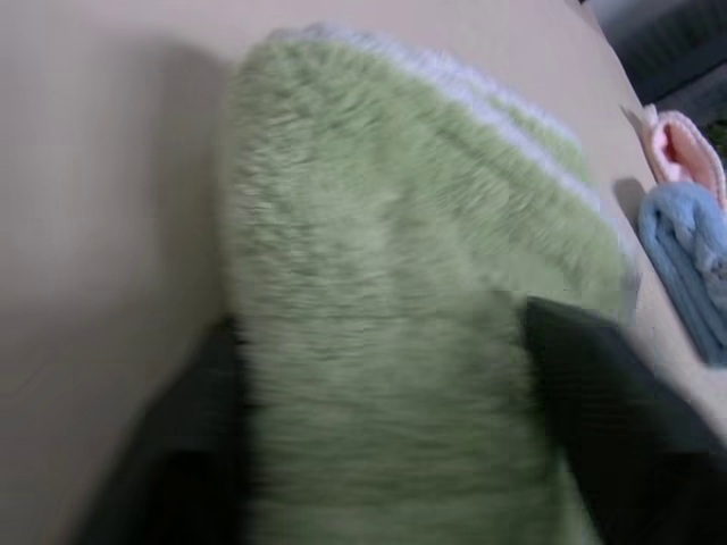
What depth does the camera see the spot at (191, 355) at? Use inches. Number only.
2.9
Estimate the camera's range to the towel at (386, 340). Use inches. Number only.
3.2
From the camera's point of view, which is nearer: the spot at (426, 196) or the spot at (437, 462)?
spot at (437, 462)
Which is the more faraway one, the spot at (683, 198) or the spot at (269, 408)?
spot at (683, 198)
The spot at (191, 355) and the towel at (386, 340): distance? Use inches. Number only.
1.3
